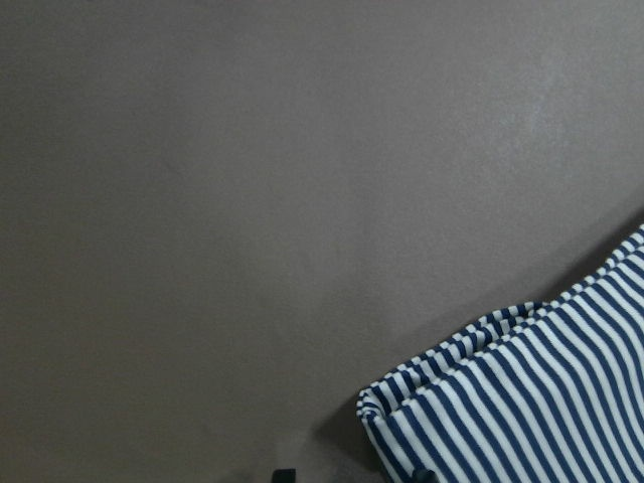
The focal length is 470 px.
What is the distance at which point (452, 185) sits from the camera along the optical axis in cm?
19.1

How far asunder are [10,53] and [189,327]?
11.9cm

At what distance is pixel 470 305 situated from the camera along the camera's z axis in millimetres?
187

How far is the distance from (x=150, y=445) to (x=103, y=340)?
1.56 inches

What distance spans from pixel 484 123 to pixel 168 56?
5.11 inches

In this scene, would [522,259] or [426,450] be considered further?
[522,259]

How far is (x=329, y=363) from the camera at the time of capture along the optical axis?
0.17 metres

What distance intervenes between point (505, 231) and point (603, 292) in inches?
1.67

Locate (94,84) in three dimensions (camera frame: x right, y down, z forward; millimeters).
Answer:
(-84, -59, 173)

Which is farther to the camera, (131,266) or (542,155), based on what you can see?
(542,155)

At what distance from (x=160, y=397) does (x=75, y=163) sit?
89 mm

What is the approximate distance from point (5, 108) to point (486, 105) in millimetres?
186

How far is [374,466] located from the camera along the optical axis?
0.570 ft

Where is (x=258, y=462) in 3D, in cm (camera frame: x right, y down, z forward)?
(-2.3, 7.8, 16.6)

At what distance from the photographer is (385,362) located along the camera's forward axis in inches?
7.02

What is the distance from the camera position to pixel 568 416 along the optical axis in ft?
0.55

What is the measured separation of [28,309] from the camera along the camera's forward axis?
160 mm

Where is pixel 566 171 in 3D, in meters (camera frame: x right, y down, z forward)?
(0.105, -0.031, 0.201)

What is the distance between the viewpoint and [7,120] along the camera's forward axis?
0.545ft

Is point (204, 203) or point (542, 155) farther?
point (542, 155)

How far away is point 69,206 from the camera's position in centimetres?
16.6
